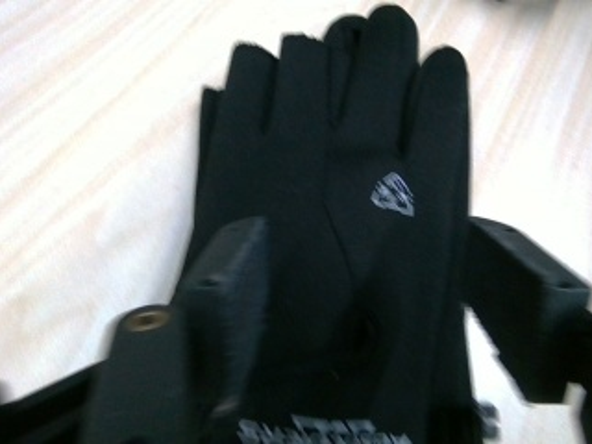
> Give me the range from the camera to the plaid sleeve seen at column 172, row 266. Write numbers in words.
no plaid sleeve in this image
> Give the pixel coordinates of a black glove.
column 346, row 206
